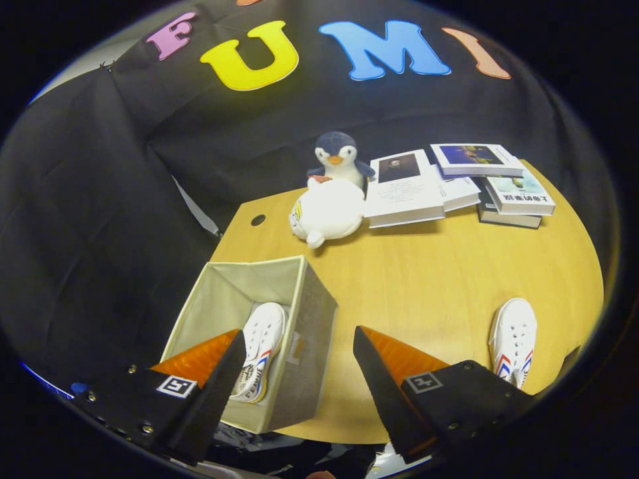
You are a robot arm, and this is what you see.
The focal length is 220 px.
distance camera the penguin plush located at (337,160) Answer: ~0.489 meters.
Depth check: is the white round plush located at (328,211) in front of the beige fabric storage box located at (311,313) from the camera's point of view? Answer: No.
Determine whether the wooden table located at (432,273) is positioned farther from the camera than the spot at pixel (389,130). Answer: No.
